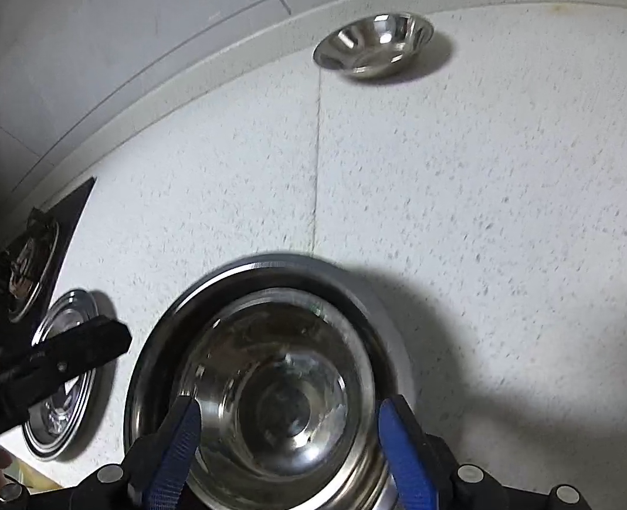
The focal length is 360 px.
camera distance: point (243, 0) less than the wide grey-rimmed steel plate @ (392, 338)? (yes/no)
no
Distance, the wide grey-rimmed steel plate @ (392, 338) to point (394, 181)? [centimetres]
Somewhere around 13.9 cm.
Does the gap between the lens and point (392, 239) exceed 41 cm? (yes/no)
no
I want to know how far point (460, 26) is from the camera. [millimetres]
I'd estimate 329 mm.
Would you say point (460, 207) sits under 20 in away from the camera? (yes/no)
yes
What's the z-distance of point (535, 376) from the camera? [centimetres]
Somewhere near 15.6 cm.
